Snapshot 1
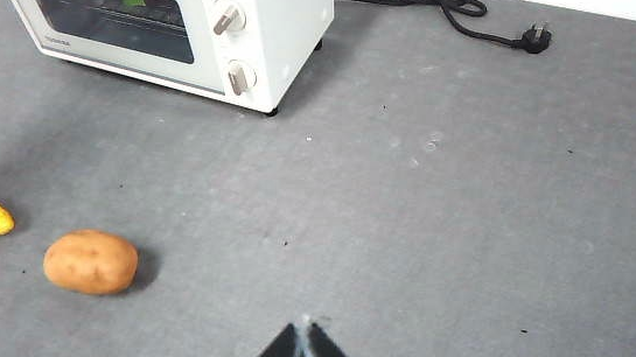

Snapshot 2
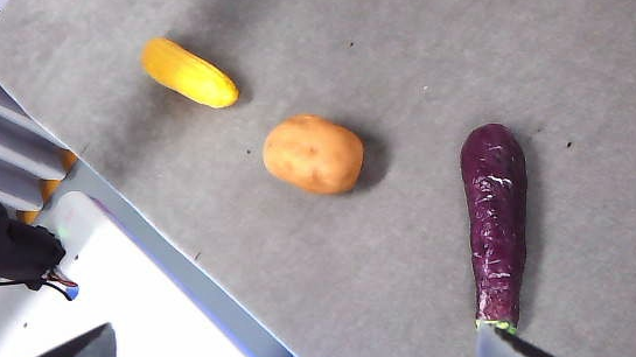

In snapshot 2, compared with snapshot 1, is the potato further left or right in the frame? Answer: Right.
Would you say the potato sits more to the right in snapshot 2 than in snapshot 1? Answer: Yes.
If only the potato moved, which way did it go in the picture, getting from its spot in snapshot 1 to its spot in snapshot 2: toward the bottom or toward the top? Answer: Toward the top.
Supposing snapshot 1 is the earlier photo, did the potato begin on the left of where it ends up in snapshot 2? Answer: Yes.
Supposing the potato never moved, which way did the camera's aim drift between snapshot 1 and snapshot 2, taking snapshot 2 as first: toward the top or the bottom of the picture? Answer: The top.
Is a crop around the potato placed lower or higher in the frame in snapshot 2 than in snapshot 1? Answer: Higher.
